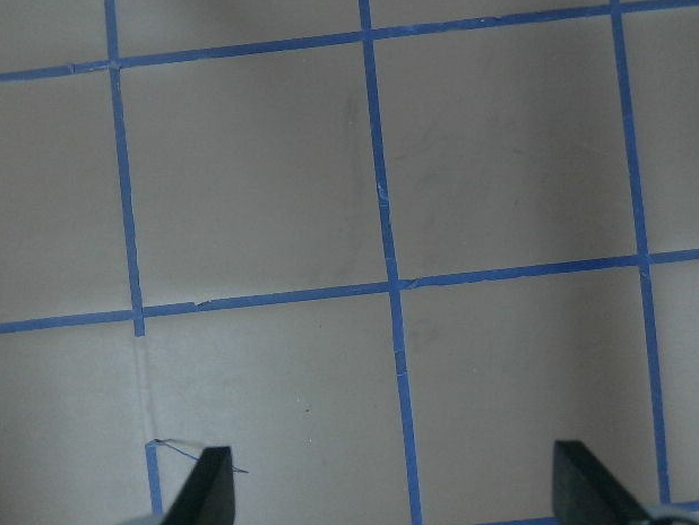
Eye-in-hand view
What distance separates the spot at (x=327, y=424) from the camera? [mm]
501

Tell me the distance between the camera and the spot at (x=172, y=250). [mm]
502

what depth is the spot at (x=601, y=111) at
[mm]
496

Depth of the spot at (x=554, y=61) from the viewer? [mm]
496

Please tell me the depth of the spot at (x=88, y=263) as seen from the camera. [mm]
503

Depth estimate for the spot at (x=309, y=328), please. [mm]
501

